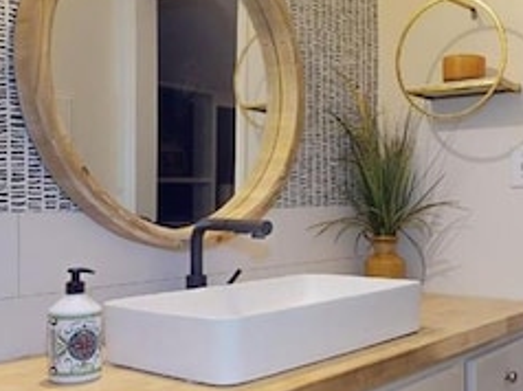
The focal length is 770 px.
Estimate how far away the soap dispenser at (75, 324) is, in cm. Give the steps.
Edges: (74, 267), (76, 383)
Actual size ≈ 19.3 cm
Size in the image = √((76 − 74)² + (383 − 267)²) = 116 px
Distance from the camera = focal length × actual size / size in the image = 770 × 19.3 / 116 = 128.1 cm
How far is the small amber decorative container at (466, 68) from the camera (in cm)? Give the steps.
Edges: (441, 69), (486, 64)
Actual size ≈ 13.0 cm
Size in the image = √((486 − 441)² + (69 − 64)²) = 45 px
Distance from the camera = focal length × actual size / size in the image = 770 × 13.0 / 45 = 222.4 cm
